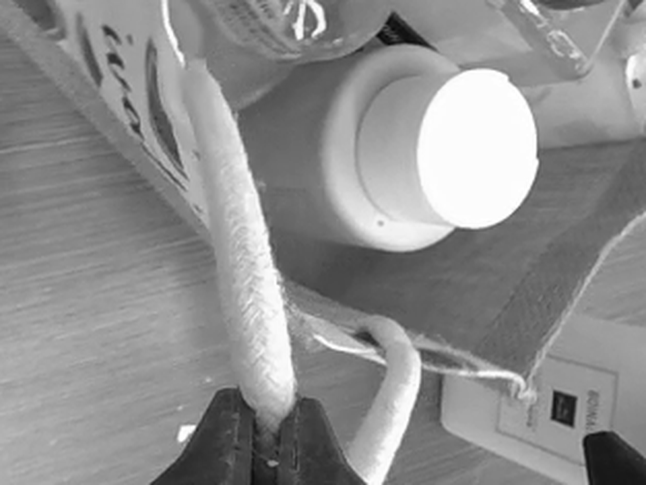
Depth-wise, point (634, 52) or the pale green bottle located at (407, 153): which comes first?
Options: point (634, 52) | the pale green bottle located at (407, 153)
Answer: the pale green bottle located at (407, 153)
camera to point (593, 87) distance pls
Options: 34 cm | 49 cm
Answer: 34 cm
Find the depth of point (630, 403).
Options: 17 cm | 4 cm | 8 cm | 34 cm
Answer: 34 cm
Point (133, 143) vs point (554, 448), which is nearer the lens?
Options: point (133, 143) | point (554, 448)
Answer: point (133, 143)
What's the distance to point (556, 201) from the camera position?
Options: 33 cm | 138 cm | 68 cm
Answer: 33 cm
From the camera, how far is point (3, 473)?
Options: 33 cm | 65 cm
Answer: 33 cm
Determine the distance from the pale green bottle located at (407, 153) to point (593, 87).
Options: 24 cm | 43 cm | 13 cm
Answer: 13 cm
